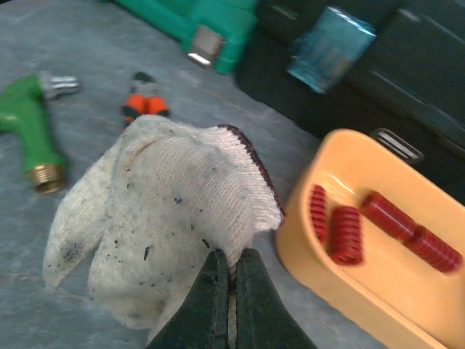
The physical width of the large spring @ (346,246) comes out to 2.8 centimetres.
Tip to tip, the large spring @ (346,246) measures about 5.7 centimetres.
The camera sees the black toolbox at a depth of 28.4 centimetres.
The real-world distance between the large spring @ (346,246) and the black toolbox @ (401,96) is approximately 16.2 centimetres.
